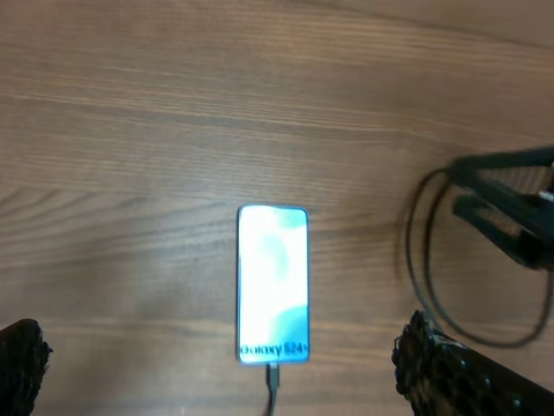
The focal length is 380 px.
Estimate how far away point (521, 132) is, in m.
0.496
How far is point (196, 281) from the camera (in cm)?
37.5
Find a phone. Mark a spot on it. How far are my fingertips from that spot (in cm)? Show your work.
Where the fingertips would meet: at (224, 341), depth ≈ 9.5 cm
Phone: at (271, 224), depth ≈ 39.2 cm
Ahead = object depth - fingertip depth = 39.2 - 9.5 = 29.7 cm
Right of the fingertips ≈ 4.6 cm
Down from the fingertips ≈ -1.7 cm
Distance = √(ahead² + right² + down²) = √(29.7² + 4.6² + (-1.7)²) = 30.1 cm
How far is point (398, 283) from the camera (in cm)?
42.4
